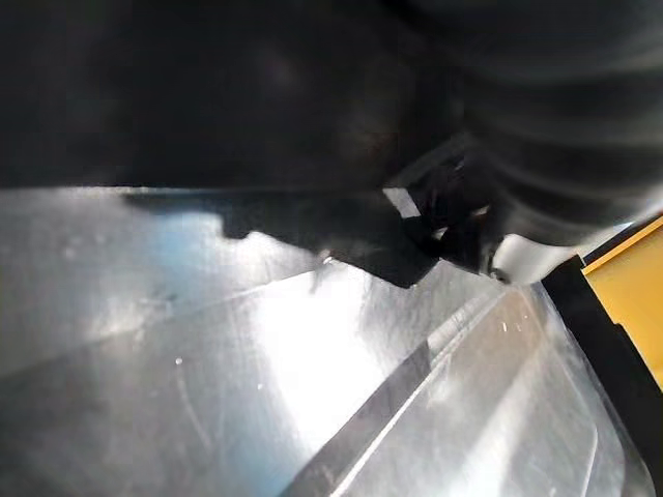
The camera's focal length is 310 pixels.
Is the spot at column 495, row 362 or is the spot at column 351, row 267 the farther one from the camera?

The spot at column 495, row 362

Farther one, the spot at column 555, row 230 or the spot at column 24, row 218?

The spot at column 555, row 230

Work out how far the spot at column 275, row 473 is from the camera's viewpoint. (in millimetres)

Approx. 67 millimeters

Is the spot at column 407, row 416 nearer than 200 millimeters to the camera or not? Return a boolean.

True

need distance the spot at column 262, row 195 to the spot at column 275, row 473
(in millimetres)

Approx. 72 millimeters

